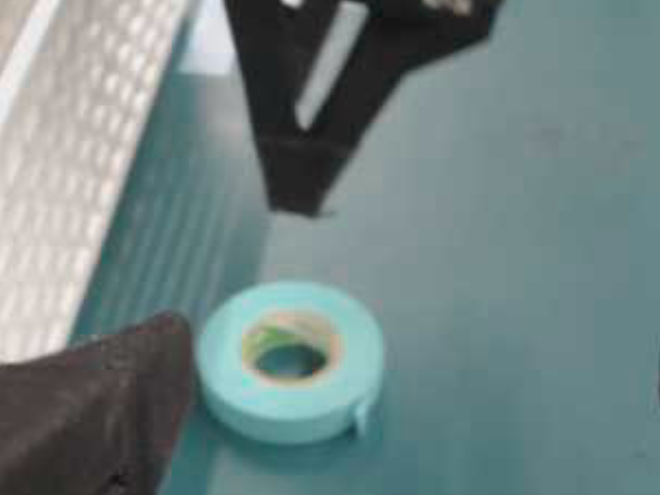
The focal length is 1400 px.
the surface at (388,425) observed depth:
39.2 cm
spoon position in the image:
not in the image
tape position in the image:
(291,361)
